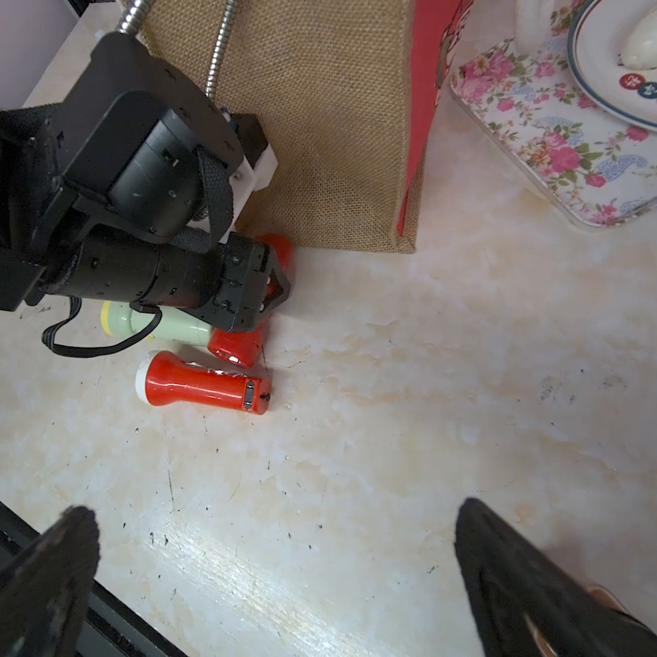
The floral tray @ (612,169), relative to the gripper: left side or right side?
My answer: right.

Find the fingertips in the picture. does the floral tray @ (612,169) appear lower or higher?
The floral tray @ (612,169) is higher in the picture.

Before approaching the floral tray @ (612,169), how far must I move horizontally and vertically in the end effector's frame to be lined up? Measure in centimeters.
Shift 28.8 cm to the right and 5.1 cm up.

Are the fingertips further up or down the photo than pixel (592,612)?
In the photo, the fingertips appear further up.

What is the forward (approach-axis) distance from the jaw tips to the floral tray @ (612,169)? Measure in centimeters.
Looks like 27.5 cm.

